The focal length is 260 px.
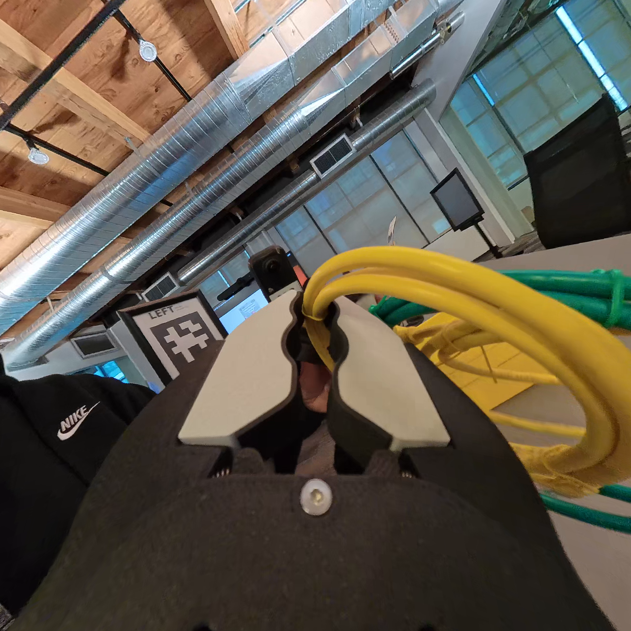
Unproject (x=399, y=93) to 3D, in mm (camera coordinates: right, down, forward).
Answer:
(1408, -3733, 4458)

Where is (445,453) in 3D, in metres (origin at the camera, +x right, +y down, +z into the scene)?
(0.030, 0.032, 0.061)

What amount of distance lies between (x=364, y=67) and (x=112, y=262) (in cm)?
370.9

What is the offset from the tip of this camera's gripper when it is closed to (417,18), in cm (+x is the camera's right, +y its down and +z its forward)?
(105.0, -304.3, 258.2)

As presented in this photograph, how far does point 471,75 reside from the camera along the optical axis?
4.561 m

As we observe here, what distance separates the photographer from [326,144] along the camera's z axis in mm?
4439

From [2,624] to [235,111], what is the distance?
10.072 feet

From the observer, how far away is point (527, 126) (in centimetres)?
449.7

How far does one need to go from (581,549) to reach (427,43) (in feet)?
14.845

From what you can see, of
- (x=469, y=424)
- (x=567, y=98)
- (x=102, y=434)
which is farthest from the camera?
(x=567, y=98)

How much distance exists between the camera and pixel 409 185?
194.15 inches

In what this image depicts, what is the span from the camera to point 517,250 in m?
3.829

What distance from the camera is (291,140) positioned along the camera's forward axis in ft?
10.173

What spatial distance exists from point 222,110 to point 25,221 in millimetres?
2105

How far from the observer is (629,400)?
5.5cm

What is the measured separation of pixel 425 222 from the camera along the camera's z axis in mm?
4932

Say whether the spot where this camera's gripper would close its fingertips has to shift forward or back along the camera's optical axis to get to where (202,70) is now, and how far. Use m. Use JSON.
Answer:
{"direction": "forward", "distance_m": 2.391}

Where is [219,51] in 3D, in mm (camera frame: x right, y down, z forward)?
(-898, -2468, 2474)

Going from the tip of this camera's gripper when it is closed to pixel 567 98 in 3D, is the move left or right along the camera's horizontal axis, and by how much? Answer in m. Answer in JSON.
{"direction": "right", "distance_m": 4.141}

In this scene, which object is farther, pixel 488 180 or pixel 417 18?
pixel 488 180

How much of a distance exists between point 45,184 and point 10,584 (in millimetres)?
3721

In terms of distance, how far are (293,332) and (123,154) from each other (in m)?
3.766

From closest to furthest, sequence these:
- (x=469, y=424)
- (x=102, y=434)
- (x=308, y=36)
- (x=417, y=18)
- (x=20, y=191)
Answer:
(x=469, y=424), (x=102, y=434), (x=308, y=36), (x=20, y=191), (x=417, y=18)

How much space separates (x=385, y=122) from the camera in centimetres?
414.1

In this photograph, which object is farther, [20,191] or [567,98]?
[567,98]

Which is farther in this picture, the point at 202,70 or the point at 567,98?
the point at 567,98

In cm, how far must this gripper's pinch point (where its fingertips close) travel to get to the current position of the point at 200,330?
75.7
